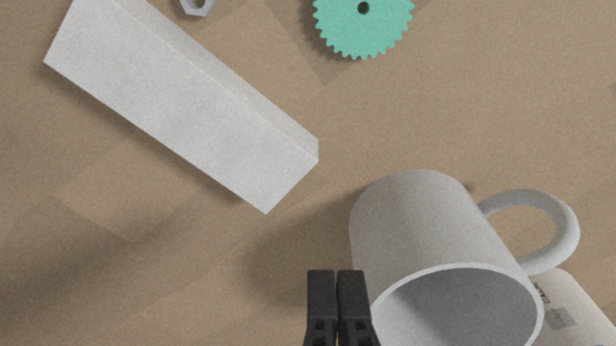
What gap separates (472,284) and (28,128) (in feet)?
0.98

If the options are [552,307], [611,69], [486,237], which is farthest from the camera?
[552,307]

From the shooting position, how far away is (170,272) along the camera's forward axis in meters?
0.28

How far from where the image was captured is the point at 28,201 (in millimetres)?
254

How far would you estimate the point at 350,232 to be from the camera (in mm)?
244

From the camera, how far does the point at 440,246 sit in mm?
171

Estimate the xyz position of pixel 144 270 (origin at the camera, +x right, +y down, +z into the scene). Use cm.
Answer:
(-12.6, 7.6, 28.3)

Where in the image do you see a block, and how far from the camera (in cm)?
(183, 97), 18.4 cm

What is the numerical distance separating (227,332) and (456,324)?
190mm

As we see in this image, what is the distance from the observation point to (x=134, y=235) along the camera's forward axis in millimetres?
267

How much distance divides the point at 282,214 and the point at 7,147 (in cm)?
18.2

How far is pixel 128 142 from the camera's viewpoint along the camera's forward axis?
23.1 centimetres

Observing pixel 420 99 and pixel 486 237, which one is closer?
pixel 486 237

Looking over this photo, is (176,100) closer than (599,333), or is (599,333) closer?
(176,100)

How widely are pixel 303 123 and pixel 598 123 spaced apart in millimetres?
177

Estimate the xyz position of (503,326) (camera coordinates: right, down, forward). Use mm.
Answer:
(108, 85, 202)

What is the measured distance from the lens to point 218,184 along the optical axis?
0.803 feet

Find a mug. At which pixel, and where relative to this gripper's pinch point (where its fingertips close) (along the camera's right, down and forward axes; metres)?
(449, 234), offset (0.059, -0.011, 0.046)

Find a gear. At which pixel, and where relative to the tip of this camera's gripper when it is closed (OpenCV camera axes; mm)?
(362, 26), offset (18, -116, 56)

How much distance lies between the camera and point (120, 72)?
0.18 meters
